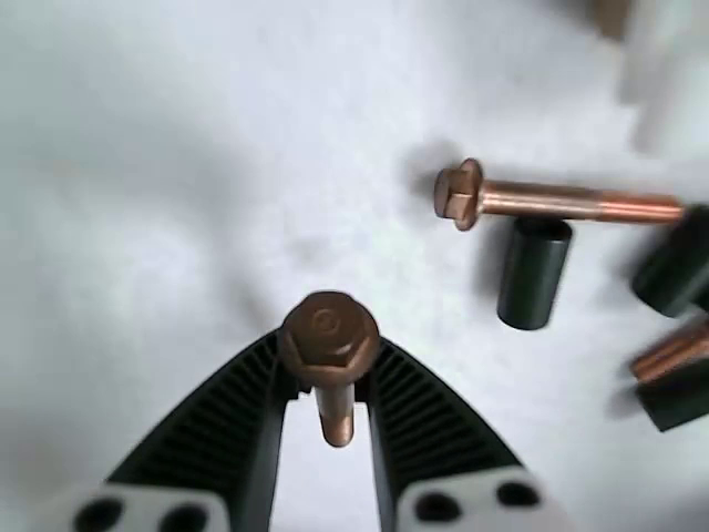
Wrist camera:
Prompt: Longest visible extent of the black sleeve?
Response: ~3.8cm

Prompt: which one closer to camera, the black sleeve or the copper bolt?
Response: The copper bolt

